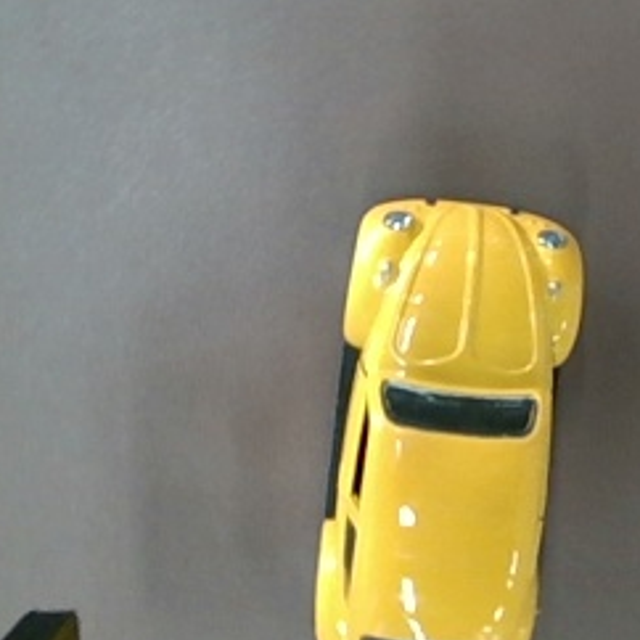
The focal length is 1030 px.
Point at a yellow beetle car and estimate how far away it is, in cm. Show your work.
Location: (461, 310)
Opposite edges: (334, 444), (546, 476)
Size in the image = sqrt((546 - 334)**2 + (476 - 444)**2) = 214 px
True size ~ 4.4 cm
Depth = focal length * true size / size in the image = 1030 * 4.4 / 214 = 21.2 cm
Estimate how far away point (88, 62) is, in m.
0.212
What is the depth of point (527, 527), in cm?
19.6
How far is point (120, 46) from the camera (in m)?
0.212
